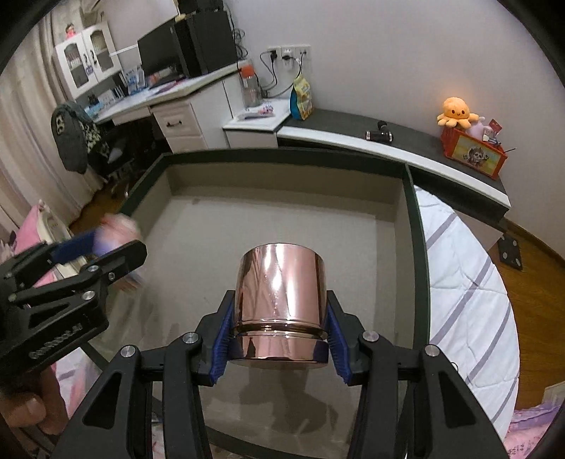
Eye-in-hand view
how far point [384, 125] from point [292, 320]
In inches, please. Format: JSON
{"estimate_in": 41.9}
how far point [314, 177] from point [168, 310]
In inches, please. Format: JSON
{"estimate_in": 7.4}
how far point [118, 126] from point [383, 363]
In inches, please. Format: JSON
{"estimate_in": 73.0}
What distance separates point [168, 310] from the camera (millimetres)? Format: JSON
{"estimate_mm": 173}
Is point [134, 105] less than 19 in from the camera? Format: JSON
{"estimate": false}
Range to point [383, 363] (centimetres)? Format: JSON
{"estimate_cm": 6.0}
